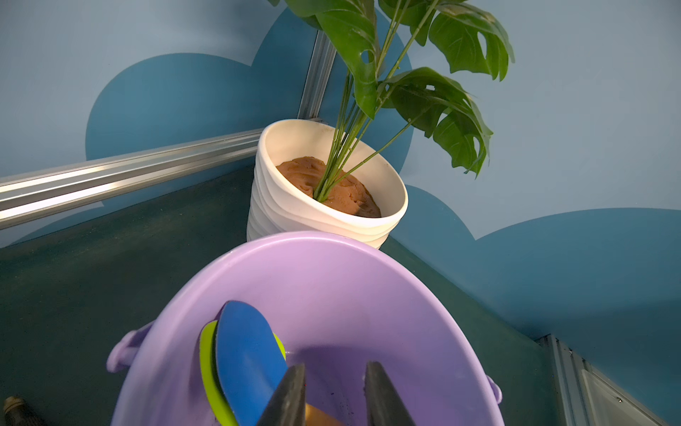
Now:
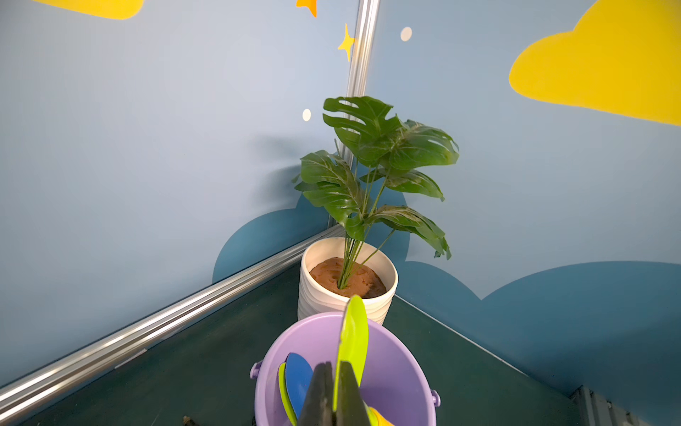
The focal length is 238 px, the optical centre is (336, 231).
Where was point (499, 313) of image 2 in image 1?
[490, 256]
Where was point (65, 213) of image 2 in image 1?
out of view
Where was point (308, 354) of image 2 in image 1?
[265, 304]
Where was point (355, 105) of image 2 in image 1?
out of view
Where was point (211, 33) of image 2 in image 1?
out of view
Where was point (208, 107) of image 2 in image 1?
out of view
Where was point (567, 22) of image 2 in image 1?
out of view
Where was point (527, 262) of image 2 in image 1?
[549, 200]
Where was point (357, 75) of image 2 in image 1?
out of view
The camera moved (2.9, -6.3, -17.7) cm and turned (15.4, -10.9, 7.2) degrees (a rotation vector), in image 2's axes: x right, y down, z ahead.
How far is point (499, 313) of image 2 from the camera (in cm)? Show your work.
Match in image 1: (490, 256)
Lens distortion: small
Without the rotation = (490, 256) rotated by (-15.4, 10.9, -7.2) degrees = (585, 306)
Disparity in x = 585 - 499 = 86 px
Pixels from centre = 585 - 336 = 249 px
Depth = (focal length · move right - pixels from centre · move ahead) / disparity = (238 · 2.9 - 249 · (-17.7)) / 86 = (690.2 - (-4407.3)) / 86 = 5097.5 / 86 = 59.3 cm
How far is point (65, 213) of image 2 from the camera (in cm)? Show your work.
Match in image 1: out of view, so can't triangulate
Depth ≈ 30.2 cm
